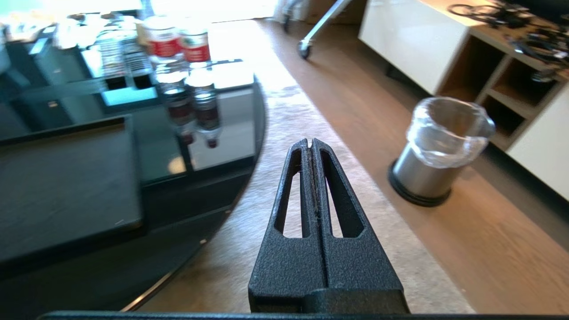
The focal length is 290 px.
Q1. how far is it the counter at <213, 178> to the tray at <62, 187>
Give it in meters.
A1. approx. 0.228 meters

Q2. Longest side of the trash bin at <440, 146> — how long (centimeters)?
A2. approx. 36.6 centimeters

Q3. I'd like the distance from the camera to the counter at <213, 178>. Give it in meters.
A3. approx. 0.472 meters

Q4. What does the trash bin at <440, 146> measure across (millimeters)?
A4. approx. 196 millimeters

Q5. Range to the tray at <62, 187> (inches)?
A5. approx. 17.4 inches

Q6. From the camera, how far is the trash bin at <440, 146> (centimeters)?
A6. approx. 81.8 centimeters

